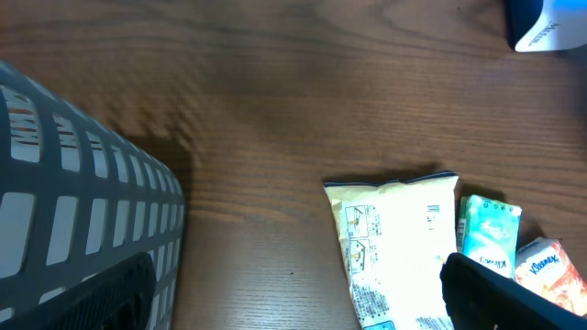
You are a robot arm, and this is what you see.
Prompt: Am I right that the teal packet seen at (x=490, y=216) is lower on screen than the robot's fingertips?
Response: No.

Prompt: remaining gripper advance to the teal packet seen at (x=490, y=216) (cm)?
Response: About 17.3 cm along the axis.

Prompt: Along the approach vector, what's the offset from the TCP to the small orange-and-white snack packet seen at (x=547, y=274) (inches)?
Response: 5.6 in from the fingertips.

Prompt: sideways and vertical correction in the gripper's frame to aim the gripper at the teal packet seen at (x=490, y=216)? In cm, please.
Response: Aligning the claw with the teal packet seen at (x=490, y=216) in the gripper's frame takes 19.5 cm right and 10.4 cm down.

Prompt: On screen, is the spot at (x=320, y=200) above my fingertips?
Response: Yes.

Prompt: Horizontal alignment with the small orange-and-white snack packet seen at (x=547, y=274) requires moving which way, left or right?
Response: The answer is right.

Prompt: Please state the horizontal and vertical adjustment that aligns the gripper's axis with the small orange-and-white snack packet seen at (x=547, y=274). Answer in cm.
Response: It's 24.8 cm right and 15.2 cm down in the gripper's frame.

